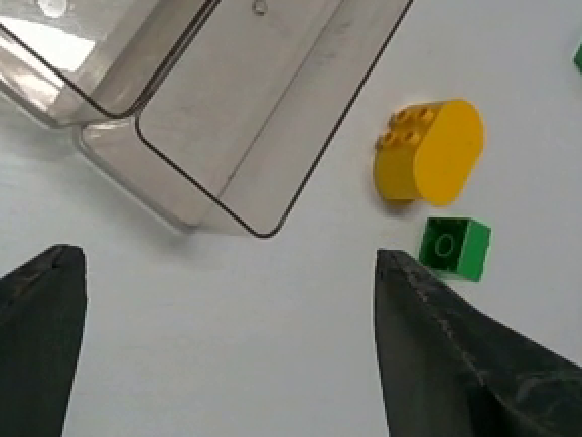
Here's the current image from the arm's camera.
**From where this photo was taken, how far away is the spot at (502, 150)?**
49.8 centimeters.

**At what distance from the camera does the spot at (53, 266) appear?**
12.9 centimeters.

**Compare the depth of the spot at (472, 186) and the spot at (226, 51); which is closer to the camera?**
The spot at (226, 51).

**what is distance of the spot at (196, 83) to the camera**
37.0 centimeters.

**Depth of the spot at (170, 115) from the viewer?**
36.3 centimeters.

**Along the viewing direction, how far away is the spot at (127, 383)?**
35.4 centimeters.

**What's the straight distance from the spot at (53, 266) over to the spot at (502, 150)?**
41.0 centimeters.

